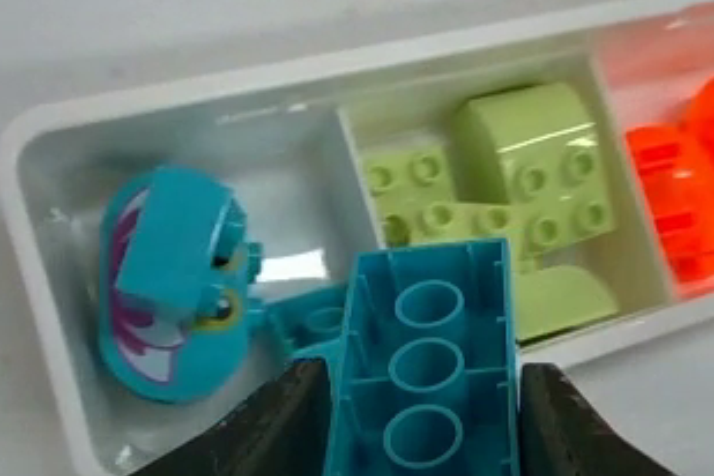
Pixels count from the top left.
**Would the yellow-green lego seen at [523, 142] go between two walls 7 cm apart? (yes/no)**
Yes

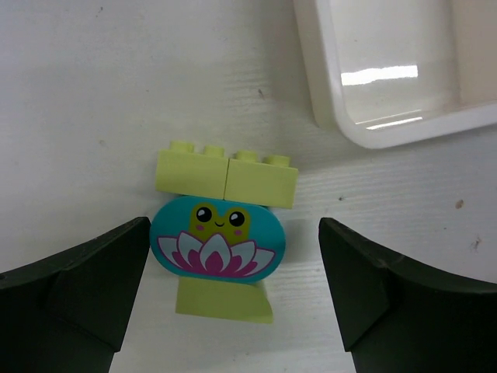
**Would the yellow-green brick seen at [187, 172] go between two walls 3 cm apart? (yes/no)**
Yes

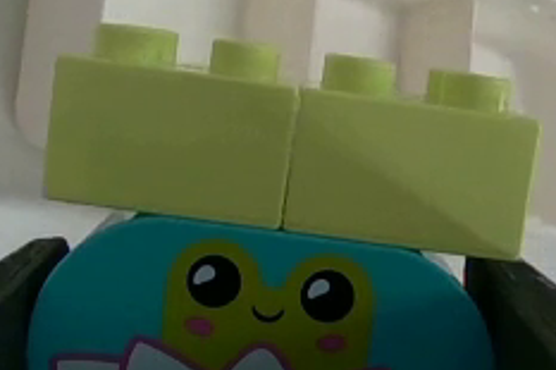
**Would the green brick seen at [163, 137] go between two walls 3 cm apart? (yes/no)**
Yes

